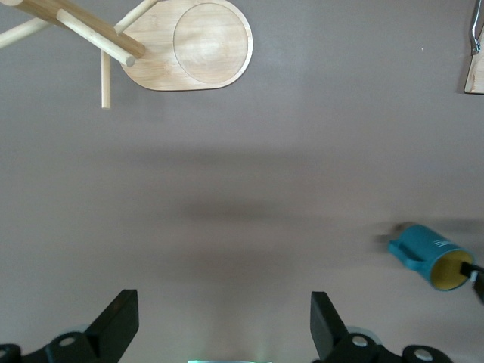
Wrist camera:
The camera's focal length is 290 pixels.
(1) If the camera had to face the cup squarely, which way would it rotate, right or left?
Solution: right
(2) In a per-half count of items, which half's total, right or left, does the cup not add to?
Solution: left
